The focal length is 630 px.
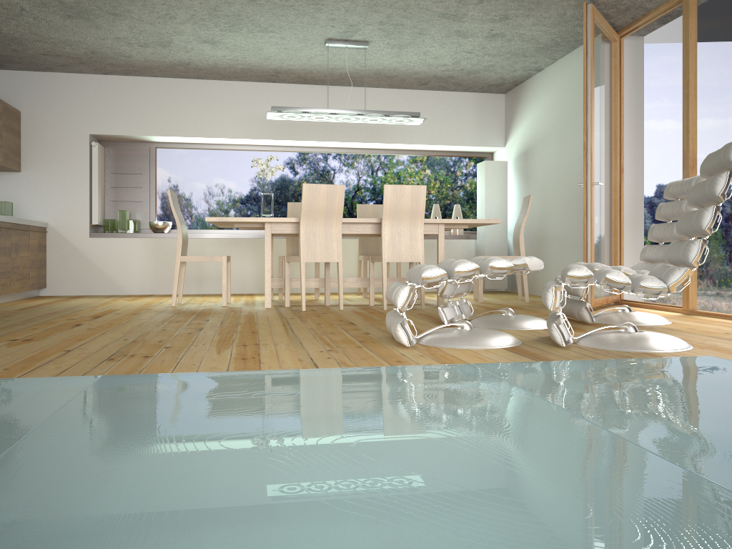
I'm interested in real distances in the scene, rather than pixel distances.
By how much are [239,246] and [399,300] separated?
182 inches

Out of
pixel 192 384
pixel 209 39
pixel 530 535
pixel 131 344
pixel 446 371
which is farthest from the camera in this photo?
pixel 209 39

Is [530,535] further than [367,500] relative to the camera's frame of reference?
No

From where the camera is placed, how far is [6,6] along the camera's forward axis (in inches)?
201

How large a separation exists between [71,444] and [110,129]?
20.5 ft

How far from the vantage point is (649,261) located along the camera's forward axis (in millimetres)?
4443

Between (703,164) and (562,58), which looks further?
(562,58)

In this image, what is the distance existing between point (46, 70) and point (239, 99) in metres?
2.06

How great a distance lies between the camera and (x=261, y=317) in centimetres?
456

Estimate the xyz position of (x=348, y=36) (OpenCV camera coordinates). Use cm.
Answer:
(-16, -201, 580)

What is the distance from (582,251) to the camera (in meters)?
6.05

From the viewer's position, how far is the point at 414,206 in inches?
204

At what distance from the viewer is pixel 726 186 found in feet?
9.23

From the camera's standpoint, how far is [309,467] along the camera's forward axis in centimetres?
133

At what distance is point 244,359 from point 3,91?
5801mm

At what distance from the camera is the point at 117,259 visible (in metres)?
7.07

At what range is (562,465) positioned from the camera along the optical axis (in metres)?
1.34

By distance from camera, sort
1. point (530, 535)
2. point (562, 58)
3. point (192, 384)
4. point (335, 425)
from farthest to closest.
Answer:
point (562, 58) → point (192, 384) → point (335, 425) → point (530, 535)

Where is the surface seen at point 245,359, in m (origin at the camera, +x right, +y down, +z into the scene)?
(-0.51, 0.44, 2.69)

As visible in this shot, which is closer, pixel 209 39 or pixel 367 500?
pixel 367 500

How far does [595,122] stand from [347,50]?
98.1 inches

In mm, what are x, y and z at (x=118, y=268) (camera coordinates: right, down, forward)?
(-2763, 144, 7068)

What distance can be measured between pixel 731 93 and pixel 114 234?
6.03 metres
